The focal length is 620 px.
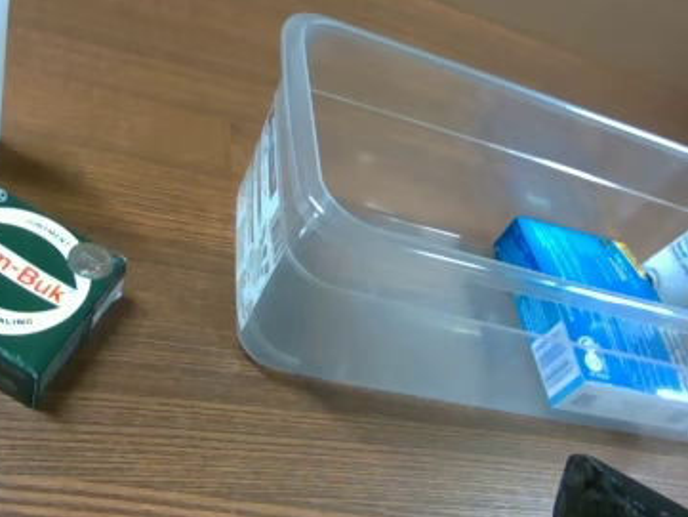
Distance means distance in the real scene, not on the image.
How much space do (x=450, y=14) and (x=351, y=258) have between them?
0.491 meters

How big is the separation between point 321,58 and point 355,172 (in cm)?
7.9

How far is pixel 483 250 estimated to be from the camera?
0.390 m

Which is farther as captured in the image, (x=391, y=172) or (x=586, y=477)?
(x=391, y=172)

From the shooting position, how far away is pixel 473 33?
2.028ft

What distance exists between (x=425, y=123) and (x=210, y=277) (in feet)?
0.435

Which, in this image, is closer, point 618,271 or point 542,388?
point 542,388

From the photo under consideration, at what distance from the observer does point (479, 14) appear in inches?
25.78

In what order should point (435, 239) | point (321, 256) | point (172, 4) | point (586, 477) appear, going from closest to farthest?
point (586, 477) → point (321, 256) → point (435, 239) → point (172, 4)

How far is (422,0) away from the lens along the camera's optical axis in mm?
616

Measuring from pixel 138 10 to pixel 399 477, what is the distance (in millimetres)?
329

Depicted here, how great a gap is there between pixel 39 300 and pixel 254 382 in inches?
3.71

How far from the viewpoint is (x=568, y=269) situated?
0.354 m

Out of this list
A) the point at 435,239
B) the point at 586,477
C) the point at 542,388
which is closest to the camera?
the point at 586,477

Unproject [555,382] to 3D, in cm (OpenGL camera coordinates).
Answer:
(9.3, -5.6, -29.1)

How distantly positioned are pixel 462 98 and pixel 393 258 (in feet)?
0.431

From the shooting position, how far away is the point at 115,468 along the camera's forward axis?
20.9 centimetres

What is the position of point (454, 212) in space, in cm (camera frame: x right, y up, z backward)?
(6.3, 2.7, -37.7)

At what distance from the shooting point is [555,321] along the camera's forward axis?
25.0 centimetres

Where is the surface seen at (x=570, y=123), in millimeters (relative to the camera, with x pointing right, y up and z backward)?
(113, 68, -330)

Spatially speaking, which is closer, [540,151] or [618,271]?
[540,151]

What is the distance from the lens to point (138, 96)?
0.341m

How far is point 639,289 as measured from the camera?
1.212ft
